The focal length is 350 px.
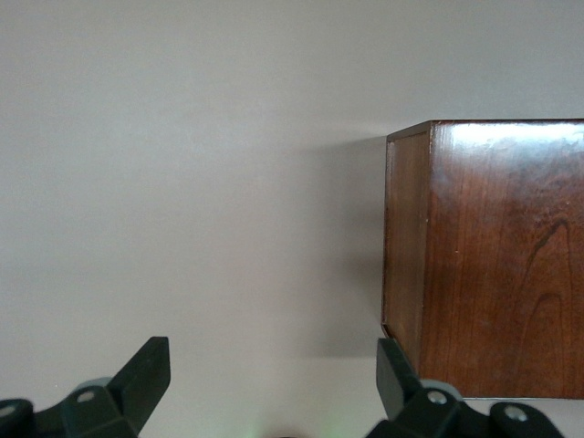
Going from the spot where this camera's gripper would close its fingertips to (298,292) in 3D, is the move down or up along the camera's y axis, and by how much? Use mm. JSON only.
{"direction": "down", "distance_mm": 64}

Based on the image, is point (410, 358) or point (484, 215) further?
point (410, 358)

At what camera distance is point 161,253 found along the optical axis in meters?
0.639

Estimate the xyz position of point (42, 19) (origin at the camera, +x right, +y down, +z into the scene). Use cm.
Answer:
(-41.8, -33.7, 58.2)

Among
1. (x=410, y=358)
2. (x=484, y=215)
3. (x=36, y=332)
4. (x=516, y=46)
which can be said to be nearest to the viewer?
(x=484, y=215)

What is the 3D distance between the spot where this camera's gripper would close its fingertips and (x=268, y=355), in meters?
0.537

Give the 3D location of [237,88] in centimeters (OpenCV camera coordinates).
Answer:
(-9.6, -22.7, 59.3)

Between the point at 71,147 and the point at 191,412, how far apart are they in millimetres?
543

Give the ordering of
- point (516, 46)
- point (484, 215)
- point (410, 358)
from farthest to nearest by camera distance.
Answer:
point (516, 46)
point (410, 358)
point (484, 215)

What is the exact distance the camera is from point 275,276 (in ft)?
2.104

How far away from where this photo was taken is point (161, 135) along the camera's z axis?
1.992 feet

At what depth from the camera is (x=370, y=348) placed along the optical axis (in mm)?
659

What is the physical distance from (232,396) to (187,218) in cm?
35.4

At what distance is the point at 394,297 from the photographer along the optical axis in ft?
1.813

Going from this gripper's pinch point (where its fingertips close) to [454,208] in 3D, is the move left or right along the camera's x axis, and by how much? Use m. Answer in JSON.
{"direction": "right", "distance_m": 0.195}

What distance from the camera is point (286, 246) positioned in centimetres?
63.3

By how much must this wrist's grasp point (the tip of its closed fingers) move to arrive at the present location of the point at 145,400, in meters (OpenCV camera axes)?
(-0.045, 0.003, -0.034)

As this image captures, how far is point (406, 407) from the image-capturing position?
4.33 inches

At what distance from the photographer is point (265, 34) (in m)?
0.579

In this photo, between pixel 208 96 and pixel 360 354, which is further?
pixel 360 354

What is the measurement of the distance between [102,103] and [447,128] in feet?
1.805

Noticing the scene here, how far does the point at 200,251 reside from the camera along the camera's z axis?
2.090 feet

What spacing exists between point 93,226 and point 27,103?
235mm

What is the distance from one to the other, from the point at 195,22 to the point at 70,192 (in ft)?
1.205

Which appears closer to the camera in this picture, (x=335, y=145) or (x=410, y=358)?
(x=410, y=358)

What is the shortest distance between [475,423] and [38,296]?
772mm

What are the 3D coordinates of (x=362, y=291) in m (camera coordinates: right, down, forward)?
(0.123, 0.125, 0.642)
